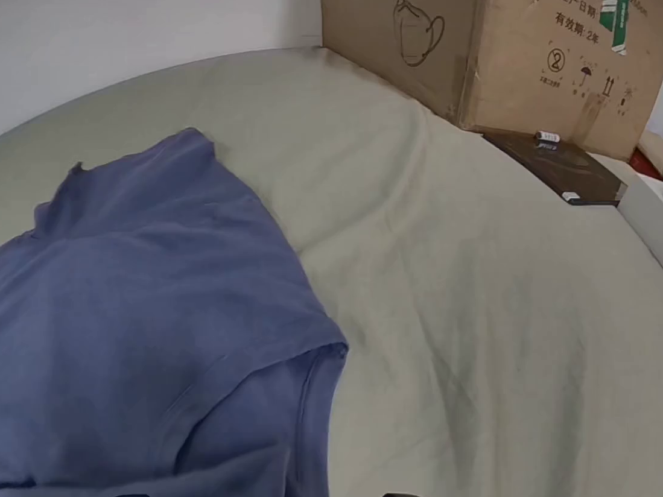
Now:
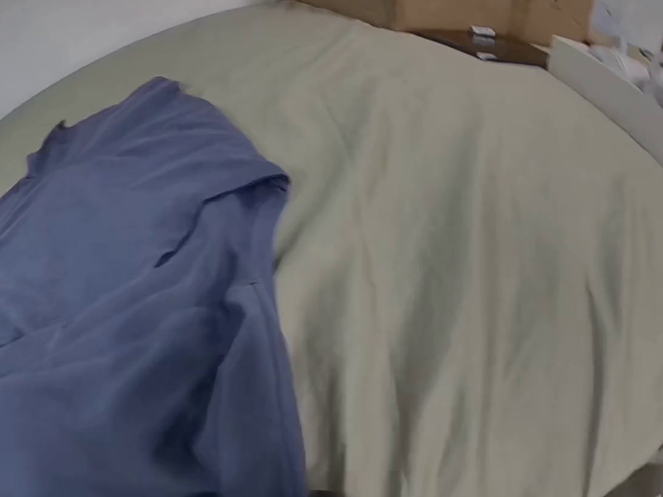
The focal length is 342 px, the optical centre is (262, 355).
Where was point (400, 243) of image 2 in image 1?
out of view
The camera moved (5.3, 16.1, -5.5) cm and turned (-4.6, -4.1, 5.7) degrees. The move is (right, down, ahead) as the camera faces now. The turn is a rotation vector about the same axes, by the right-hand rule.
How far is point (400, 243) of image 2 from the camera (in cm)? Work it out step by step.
Same point in image 1: out of view, so can't triangulate
Depth by eye: about 17.2 cm
